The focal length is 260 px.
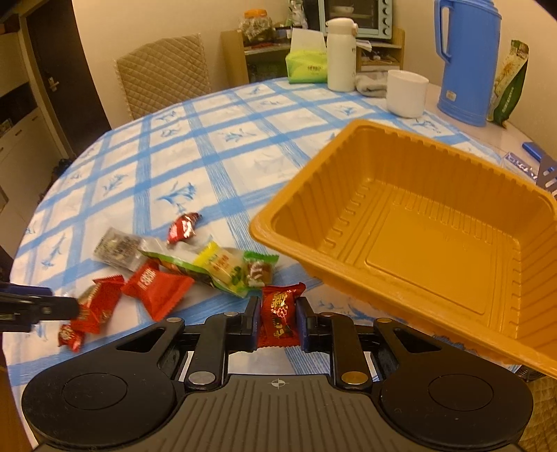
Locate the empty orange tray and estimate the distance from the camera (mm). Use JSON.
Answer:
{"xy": [418, 243], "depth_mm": 230}

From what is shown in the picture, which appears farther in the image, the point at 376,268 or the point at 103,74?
the point at 103,74

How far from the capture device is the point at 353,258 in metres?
0.228

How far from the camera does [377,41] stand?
1.027 meters

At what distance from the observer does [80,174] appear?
41.9 cm

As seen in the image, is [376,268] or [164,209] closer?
[376,268]

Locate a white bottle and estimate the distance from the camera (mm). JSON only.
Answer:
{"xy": [341, 56], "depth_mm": 465}

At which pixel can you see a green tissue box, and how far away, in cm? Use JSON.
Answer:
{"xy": [306, 68], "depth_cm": 55.7}

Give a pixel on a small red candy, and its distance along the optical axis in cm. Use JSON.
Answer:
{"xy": [280, 299], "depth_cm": 13.2}

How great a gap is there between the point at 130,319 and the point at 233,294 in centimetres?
10.3

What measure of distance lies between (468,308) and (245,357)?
0.194 meters

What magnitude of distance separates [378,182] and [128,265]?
0.963 ft

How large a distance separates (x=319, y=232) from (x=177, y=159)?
0.907ft

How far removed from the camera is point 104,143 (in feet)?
1.654

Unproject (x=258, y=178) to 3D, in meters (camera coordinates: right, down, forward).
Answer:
(-0.025, -0.078, 0.322)

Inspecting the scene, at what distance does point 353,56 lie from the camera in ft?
1.527

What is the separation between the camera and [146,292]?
19.5 cm

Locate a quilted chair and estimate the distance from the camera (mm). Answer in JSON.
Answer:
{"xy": [164, 73], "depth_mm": 945}

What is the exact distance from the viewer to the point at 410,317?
16.9 cm

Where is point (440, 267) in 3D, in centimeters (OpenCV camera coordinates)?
(15.2, 2.6, 20.9)

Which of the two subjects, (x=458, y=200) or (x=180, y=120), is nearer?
(x=458, y=200)

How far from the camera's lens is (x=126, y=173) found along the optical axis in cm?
38.0
